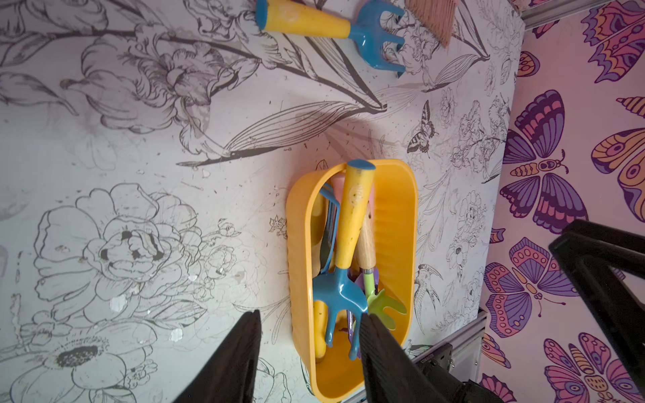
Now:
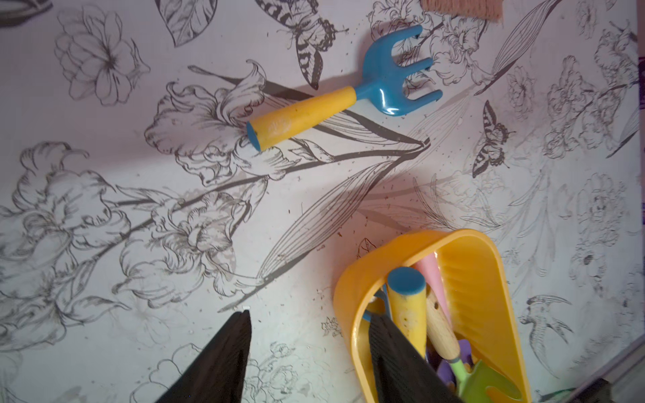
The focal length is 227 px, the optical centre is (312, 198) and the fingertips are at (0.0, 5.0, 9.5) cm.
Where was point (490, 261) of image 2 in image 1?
[410, 202]
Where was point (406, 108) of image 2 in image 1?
[380, 66]
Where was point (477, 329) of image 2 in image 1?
[386, 263]
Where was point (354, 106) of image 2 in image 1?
[343, 44]
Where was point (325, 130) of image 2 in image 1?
[317, 50]
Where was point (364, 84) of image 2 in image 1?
[358, 26]
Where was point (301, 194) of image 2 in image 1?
[284, 93]
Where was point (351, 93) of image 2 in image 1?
[347, 26]
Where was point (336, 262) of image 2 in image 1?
[297, 169]
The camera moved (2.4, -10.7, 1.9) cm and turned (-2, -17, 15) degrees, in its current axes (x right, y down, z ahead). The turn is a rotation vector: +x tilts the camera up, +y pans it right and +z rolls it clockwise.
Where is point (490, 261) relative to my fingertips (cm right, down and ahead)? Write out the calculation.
Same point in image 1: (410, 202)
Lens distortion: small
Without the rotation = (410, 202) rotated by (2, 17, -15) degrees = (500, 153)
Parallax in y = 153 - 261 = -108 px
Pixels from centre = 153 - 198 = -45 px
Depth = (focal length · move down - pixels from centre · move ahead) / parallax = (227 · (-10.7) - (-45) · 1.9) / (-108) = (-2428.9 - (-85.5)) / (-108) = -2343.4 / (-108) = 21.7 cm
Right of the camera ≈ 17.2 cm
Down from the camera ≈ 5.7 cm
Offset = (right, down, depth) - fingertips = (17.2, 5.7, 21.7) - (0.0, 5.0, 9.5) = (17.2, 0.7, 12.2) cm
Is that point where the fingertips would close? no
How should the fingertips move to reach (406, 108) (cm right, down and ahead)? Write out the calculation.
Same point in image 1: (380, 66)
Lens distortion: small
Without the rotation = (380, 66) rotated by (2, 17, -15) degrees = (419, 13)
Parallax in y = 13 - 108 = -95 px
Pixels from centre = 13 - 198 = -185 px
Depth = (focal length · move down - pixels from centre · move ahead) / parallax = (227 · (-10.7) - (-185) · 1.9) / (-95) = (-2428.9 - (-351.5)) / (-95) = -2077.4 / (-95) = 21.9 cm
Right of the camera ≈ 9.2 cm
Down from the camera ≈ -8.1 cm
Offset = (right, down, depth) - fingertips = (9.2, -8.1, 21.9) - (0.0, 5.0, 9.5) = (9.2, -13.1, 12.4) cm
Is that point where the fingertips would close? no
